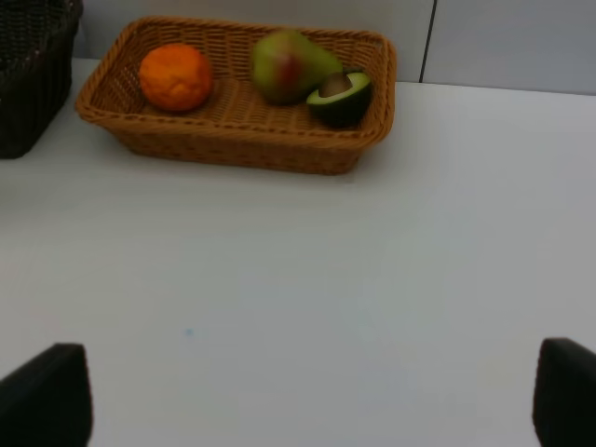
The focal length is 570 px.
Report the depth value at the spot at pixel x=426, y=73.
~67.2 centimeters
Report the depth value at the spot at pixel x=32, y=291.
~46.5 centimeters
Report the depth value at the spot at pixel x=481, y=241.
~50.8 centimeters
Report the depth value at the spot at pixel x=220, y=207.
~53.4 centimeters
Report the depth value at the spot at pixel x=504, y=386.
~41.4 centimeters
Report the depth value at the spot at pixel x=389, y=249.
~50.1 centimeters
